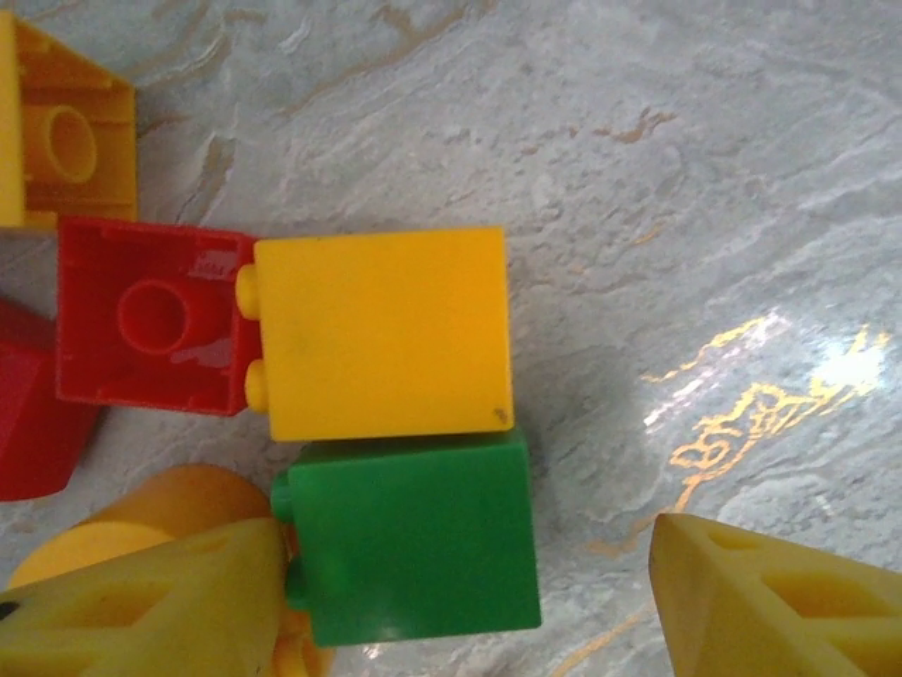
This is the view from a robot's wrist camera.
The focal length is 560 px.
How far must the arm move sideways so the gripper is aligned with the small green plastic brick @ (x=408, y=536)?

0.9 cm left.

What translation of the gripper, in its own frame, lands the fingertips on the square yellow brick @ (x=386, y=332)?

1.2 cm left, 3.6 cm up, 0.8 cm forward.

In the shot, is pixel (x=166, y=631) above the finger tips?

No.

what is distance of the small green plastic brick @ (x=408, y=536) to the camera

8.8 cm.

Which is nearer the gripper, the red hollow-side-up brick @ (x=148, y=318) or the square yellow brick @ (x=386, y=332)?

The square yellow brick.

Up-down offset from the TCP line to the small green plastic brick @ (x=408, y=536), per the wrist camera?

0.5 cm up.

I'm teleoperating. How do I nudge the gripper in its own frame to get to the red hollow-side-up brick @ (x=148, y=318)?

5.6 cm left, 3.3 cm up, 2.0 cm forward.

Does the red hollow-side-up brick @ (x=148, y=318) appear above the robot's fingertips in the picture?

Yes.

